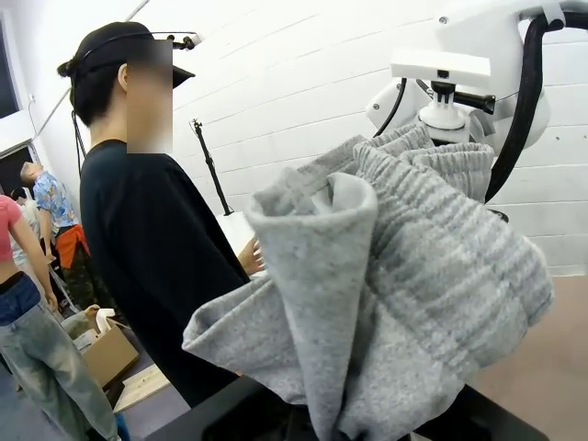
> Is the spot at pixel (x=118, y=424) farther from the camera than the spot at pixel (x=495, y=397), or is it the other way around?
spot at pixel (x=118, y=424)
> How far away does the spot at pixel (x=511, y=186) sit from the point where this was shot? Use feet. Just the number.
4.8
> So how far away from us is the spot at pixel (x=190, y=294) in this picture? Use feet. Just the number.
1.4
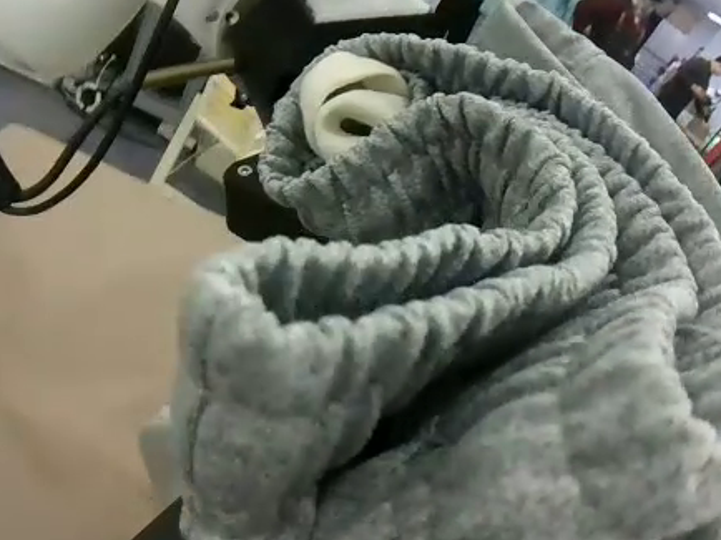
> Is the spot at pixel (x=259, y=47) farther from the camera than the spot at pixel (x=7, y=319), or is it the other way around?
spot at pixel (x=7, y=319)
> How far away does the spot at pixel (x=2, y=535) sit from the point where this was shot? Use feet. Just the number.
1.4
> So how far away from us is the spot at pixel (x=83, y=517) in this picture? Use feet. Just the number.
1.5
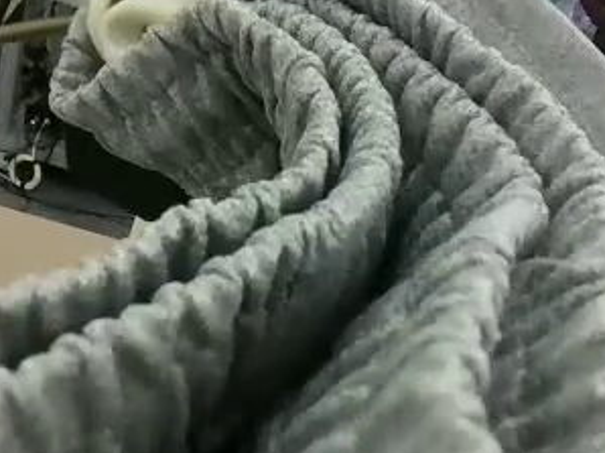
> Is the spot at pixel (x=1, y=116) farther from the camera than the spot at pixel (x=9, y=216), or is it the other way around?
spot at pixel (x=1, y=116)
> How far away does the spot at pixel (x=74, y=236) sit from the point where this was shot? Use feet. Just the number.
2.8
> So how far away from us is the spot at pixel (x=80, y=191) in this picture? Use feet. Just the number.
8.1
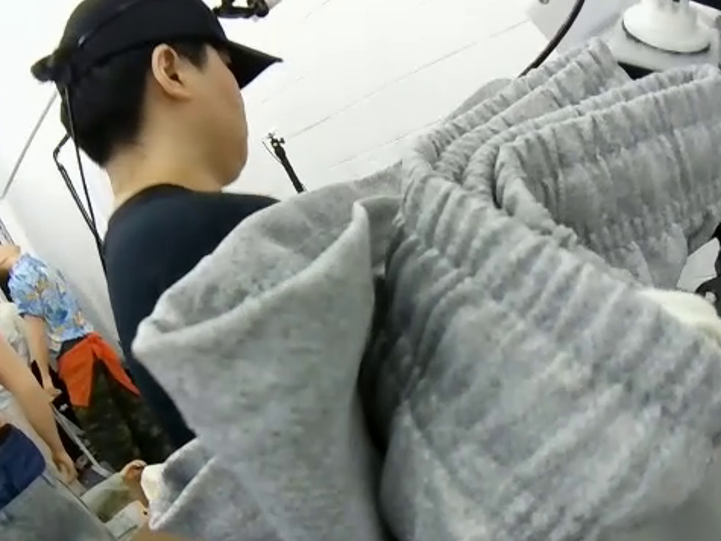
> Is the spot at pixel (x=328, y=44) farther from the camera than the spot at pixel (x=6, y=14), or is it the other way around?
spot at pixel (x=6, y=14)
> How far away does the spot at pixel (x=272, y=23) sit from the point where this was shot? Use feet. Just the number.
6.7
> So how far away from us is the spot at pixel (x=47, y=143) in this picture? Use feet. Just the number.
12.1
